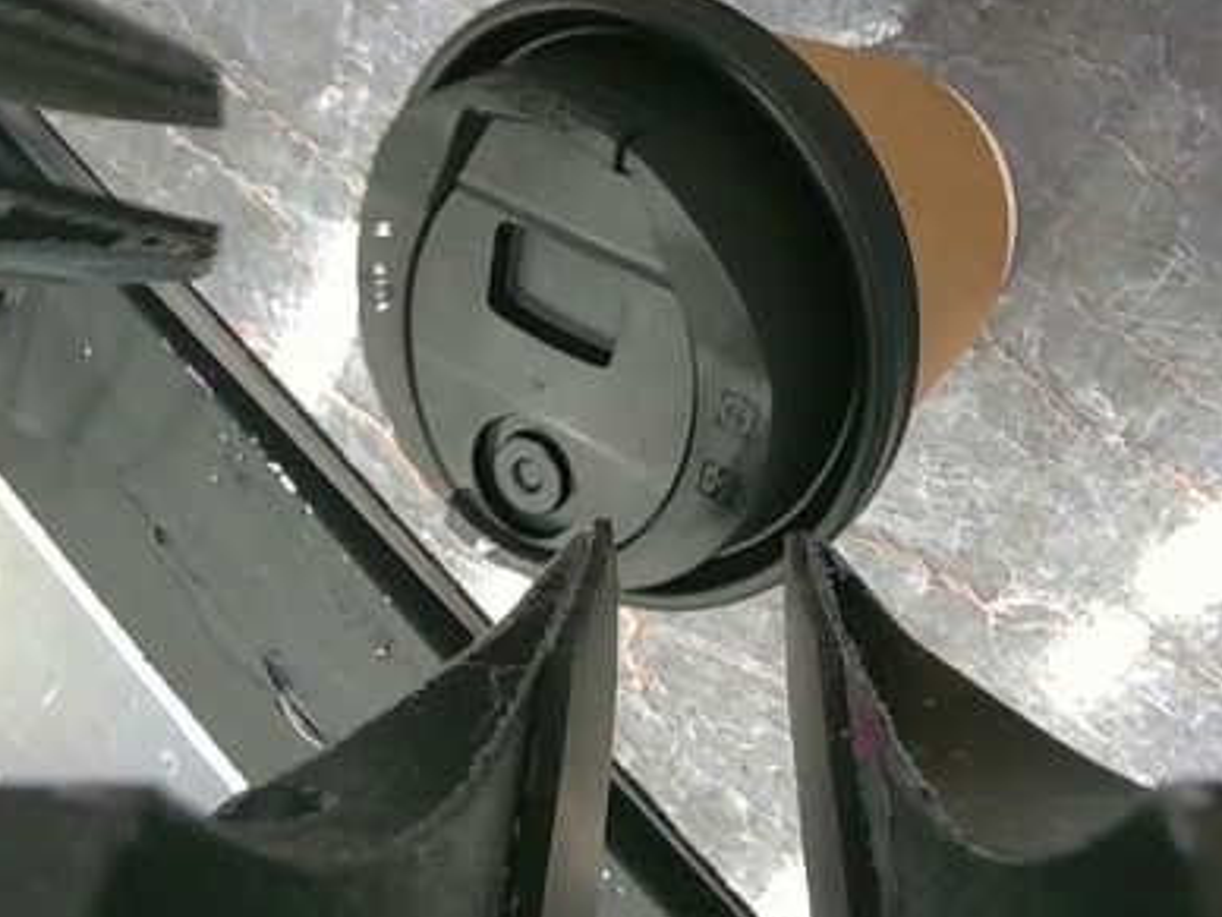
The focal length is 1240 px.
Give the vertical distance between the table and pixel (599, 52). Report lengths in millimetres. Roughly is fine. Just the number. 100
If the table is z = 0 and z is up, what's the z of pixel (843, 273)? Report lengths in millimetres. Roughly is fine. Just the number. 98
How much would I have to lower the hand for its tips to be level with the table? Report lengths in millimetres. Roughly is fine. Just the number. 114
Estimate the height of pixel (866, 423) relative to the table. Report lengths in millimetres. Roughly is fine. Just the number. 99
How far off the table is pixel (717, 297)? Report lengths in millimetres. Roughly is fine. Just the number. 112
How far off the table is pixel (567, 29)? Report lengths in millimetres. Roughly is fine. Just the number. 95
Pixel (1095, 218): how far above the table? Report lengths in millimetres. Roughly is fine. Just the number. 0
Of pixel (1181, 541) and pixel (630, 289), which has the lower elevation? pixel (1181, 541)
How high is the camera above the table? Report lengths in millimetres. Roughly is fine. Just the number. 229
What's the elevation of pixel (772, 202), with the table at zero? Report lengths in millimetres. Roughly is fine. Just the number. 103
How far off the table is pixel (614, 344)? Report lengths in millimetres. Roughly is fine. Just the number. 108
